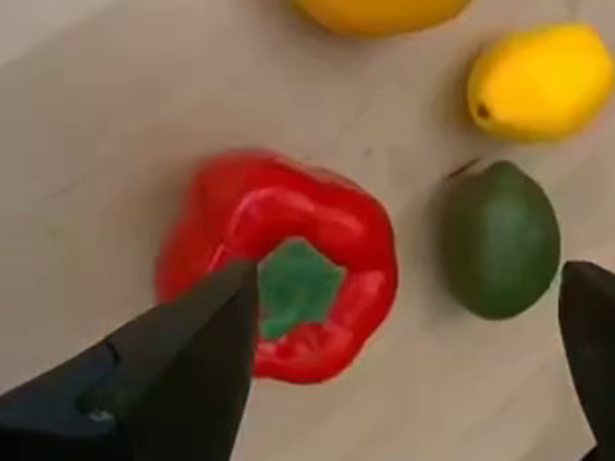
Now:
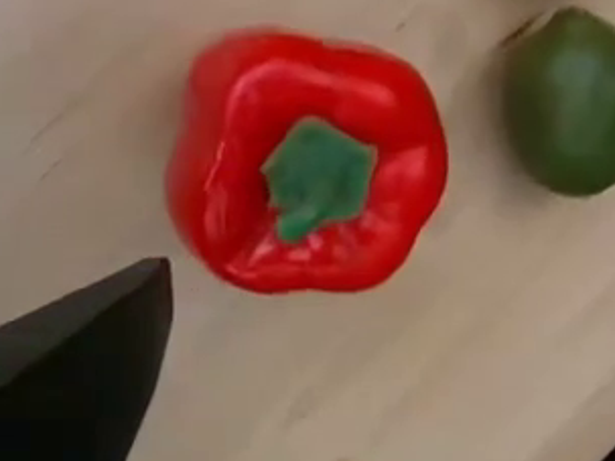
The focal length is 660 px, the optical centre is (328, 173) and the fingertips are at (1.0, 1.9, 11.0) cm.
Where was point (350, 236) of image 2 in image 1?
[312, 337]
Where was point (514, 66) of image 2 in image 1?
[453, 201]
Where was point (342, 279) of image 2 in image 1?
[299, 371]
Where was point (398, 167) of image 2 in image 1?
[359, 286]
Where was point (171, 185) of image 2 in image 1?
[161, 272]
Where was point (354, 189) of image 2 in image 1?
[321, 299]
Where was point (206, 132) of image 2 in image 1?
[206, 235]
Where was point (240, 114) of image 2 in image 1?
[242, 227]
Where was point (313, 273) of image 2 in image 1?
[277, 363]
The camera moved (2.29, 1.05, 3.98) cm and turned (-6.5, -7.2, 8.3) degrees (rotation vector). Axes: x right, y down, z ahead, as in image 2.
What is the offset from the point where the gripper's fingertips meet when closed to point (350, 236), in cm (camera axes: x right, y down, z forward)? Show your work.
Match in image 1: (312, 337)
Lens distortion: small
Corrected for the turn = (312, 337) rotated by (6.5, 7.2, -8.3) degrees = (413, 255)
Disparity in x = 413 - 350 = 63 px
Pixels from centre = 413 - 328 = 85 px
Depth = (focal length × move right - pixels from centre × move ahead) / disparity = (660 × 2.29 - 85 × 3.98) / 63 = (1511.4 - 338.3) / 63 = 1173.1 / 63 = 18.6 cm
Right of the camera = (x - centre x) × depth / focal length = (350 - 328) × 18.6 / 660 = 0.6 cm
Down from the camera = (y - centre y) × depth / focal length = (236 - 173) × 18.6 / 660 = 1.8 cm
From the fingertips = (right, down, depth) - fingertips = (0.6, 1.8, 18.6) - (1.0, 1.9, 11.0) = (-0.4, -0.1, 7.6) cm
Would closing now pinch that exact spot? no
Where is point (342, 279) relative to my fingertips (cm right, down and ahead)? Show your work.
Match in image 1: (299, 371)
Lens distortion: small
Corrected for the turn = (299, 371) rotated by (6.5, 7.2, -8.3) degrees = (405, 289)
Disparity in x = 405 - 342 = 63 px
Pixels from centre = 405 - 328 = 77 px
Depth = (focal length × move right - pixels from centre × move ahead) / disparity = (660 × 2.29 - 77 × 3.98) / 63 = (1511.4 - 306.46) / 63 = 1204.94 / 63 = 19.1 cm
Right of the camera = (x - centre x) × depth / focal length = (342 - 328) × 19.1 / 660 = 0.4 cm
Down from the camera = (y - centre y) × depth / focal length = (279 - 173) × 19.1 / 660 = 3.1 cm
From the fingertips = (right, down, depth) - fingertips = (0.4, 3.1, 19.1) - (1.0, 1.9, 11.0) = (-0.6, 1.2, 8.1) cm
Would closing now pinch that exact spot? no
